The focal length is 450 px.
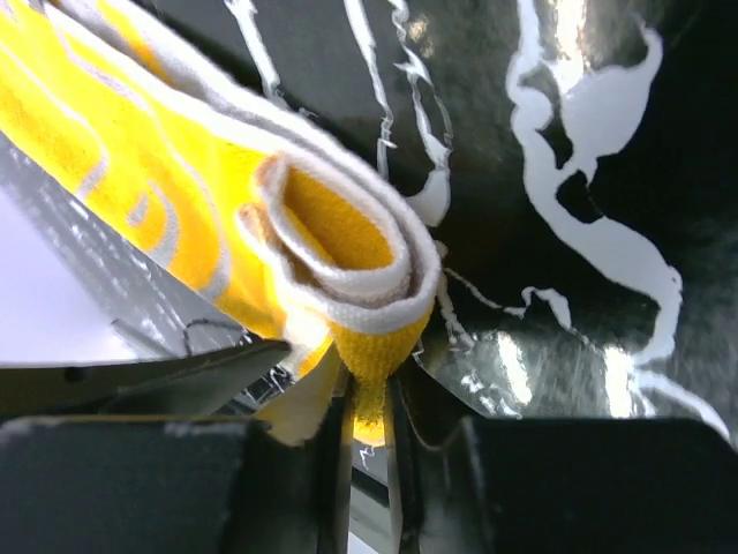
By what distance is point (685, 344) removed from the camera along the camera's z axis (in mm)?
85

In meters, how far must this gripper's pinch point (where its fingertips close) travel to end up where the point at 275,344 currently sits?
0.057

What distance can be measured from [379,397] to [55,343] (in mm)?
728

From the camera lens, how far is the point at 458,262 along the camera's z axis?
11.2 cm

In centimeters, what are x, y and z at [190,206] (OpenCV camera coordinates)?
(-7.2, -3.0, 17.7)

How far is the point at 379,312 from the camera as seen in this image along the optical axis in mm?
107

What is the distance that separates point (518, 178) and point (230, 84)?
0.081 meters

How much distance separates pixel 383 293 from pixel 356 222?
20 mm

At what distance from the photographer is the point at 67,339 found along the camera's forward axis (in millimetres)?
679

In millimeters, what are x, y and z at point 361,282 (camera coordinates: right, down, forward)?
(-3, 0, 109)

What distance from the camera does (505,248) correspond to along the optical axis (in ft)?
0.326

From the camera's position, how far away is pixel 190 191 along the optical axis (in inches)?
6.66

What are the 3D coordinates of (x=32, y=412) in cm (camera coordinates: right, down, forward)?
(-12.4, 4.7, 16.2)

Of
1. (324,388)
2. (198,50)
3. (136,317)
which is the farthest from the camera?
(136,317)

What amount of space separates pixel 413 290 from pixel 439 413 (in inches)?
1.44

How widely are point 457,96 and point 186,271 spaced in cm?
16.1

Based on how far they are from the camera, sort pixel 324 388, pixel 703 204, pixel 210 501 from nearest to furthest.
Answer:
pixel 210 501
pixel 703 204
pixel 324 388

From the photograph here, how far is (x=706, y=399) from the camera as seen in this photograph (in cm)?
8.9

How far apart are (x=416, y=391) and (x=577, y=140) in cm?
5.5

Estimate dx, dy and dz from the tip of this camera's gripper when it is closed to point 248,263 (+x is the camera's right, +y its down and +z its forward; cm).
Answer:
(-4.6, -2.6, 2.3)

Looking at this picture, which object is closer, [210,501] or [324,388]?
[210,501]

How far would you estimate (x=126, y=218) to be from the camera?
0.692 ft

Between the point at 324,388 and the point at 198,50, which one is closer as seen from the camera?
the point at 324,388

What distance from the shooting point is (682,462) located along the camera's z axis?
0.105ft

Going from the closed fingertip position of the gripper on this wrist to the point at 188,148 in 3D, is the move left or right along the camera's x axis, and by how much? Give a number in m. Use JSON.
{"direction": "left", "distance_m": 0.059}

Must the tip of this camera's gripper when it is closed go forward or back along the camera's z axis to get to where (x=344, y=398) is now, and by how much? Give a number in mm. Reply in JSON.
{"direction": "back", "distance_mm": 52}

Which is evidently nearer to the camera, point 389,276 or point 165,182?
point 389,276
